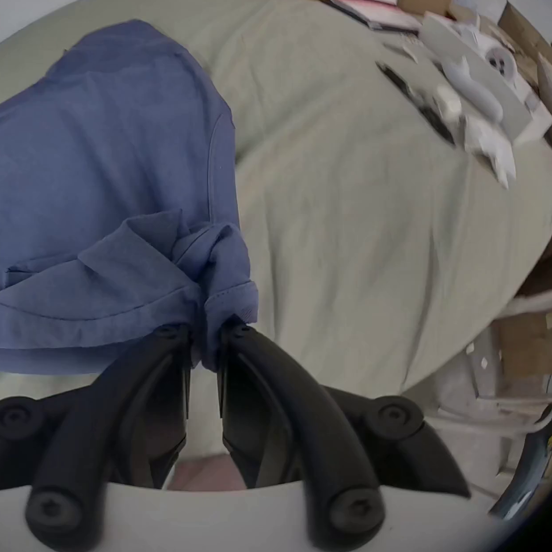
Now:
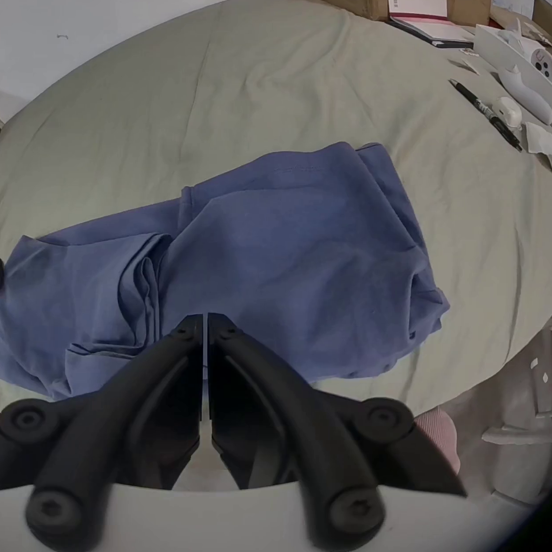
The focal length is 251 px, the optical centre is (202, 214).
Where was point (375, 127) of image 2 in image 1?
[262, 108]
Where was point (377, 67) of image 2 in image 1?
[290, 44]
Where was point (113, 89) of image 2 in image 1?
[25, 65]
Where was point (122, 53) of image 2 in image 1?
[46, 25]
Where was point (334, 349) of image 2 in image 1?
hidden
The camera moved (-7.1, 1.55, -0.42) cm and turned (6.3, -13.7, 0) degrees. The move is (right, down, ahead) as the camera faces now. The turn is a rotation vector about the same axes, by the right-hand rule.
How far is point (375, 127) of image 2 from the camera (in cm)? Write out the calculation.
Same point in image 1: (262, 108)
Lens distortion: too large to triangulate
Depth ≈ 21.1 cm
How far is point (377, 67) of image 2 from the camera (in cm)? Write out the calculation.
Same point in image 1: (290, 44)
Lens distortion: too large to triangulate
Depth ≈ 26.0 cm
